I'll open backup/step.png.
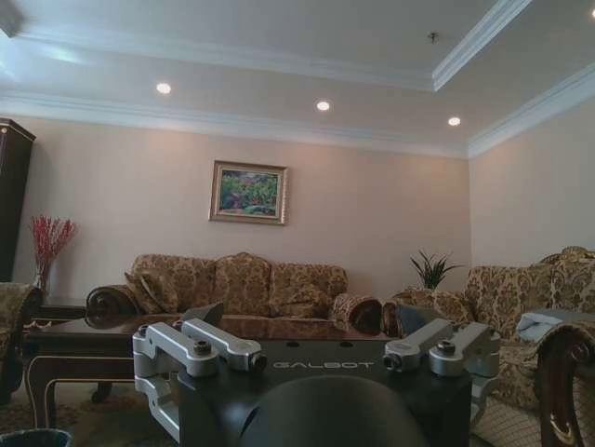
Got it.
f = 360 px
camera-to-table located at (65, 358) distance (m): 1.54
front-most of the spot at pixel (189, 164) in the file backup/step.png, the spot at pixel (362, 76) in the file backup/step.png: spot at pixel (362, 76) in the file backup/step.png
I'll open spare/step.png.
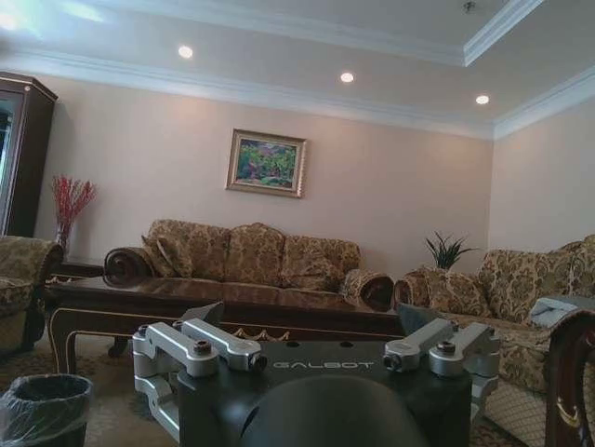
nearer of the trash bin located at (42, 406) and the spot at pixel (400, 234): trash bin located at (42, 406)
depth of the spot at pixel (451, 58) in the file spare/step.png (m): 3.13
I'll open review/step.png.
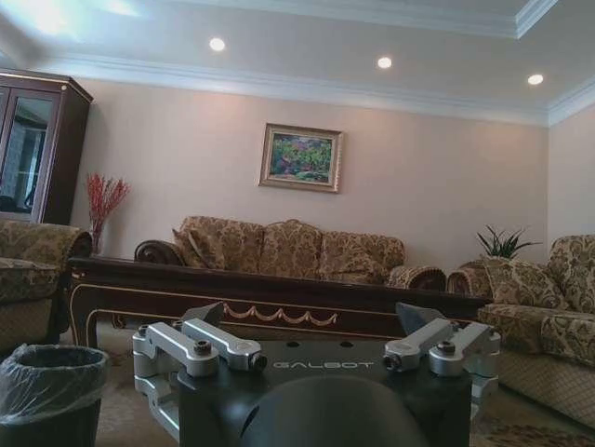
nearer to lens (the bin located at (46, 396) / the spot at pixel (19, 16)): bin located at (46, 396)
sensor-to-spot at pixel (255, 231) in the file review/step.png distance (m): 3.33
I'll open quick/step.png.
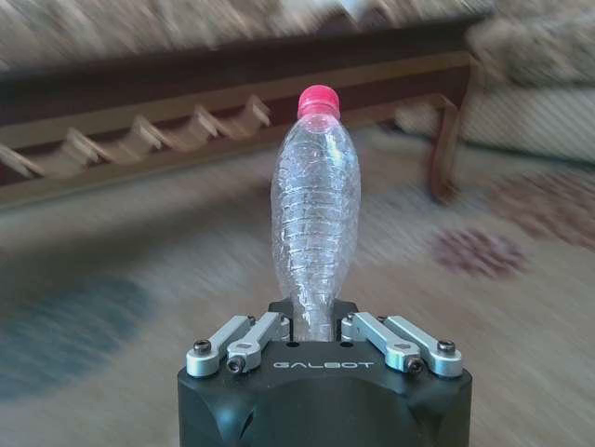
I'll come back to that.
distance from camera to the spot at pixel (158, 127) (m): 0.60
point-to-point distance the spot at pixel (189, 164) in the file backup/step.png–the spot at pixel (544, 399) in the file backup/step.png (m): 3.50
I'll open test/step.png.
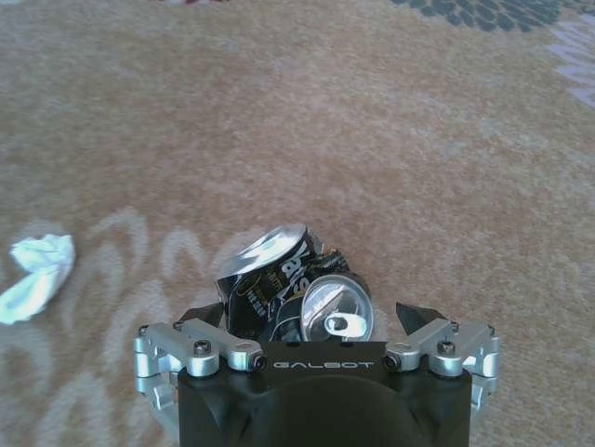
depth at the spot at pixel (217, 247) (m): 0.27
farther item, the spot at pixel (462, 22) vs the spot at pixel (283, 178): spot at pixel (462, 22)
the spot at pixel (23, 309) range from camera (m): 0.21
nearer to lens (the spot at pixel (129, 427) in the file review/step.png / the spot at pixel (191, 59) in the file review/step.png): spot at pixel (129, 427) in the file review/step.png
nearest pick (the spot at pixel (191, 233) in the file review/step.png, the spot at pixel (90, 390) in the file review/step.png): spot at pixel (90, 390) in the file review/step.png
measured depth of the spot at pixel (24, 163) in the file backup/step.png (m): 3.51
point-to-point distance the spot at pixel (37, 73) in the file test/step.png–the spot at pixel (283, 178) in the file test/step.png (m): 0.27
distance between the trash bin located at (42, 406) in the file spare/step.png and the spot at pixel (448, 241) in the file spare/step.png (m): 3.95
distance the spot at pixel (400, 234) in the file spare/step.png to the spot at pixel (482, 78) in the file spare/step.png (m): 1.70
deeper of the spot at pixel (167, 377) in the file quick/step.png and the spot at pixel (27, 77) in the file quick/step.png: spot at pixel (167, 377) in the file quick/step.png
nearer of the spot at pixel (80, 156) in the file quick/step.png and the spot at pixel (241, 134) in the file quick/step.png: spot at pixel (80, 156) in the file quick/step.png
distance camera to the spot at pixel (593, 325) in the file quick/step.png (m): 0.60
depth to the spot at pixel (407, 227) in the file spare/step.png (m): 4.04
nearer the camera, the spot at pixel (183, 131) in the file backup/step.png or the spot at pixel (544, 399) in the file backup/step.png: spot at pixel (544, 399) in the file backup/step.png
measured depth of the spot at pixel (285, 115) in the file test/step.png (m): 0.37
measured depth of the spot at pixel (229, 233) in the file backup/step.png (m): 3.83
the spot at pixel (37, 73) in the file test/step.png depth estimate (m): 0.36
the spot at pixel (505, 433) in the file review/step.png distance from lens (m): 1.38
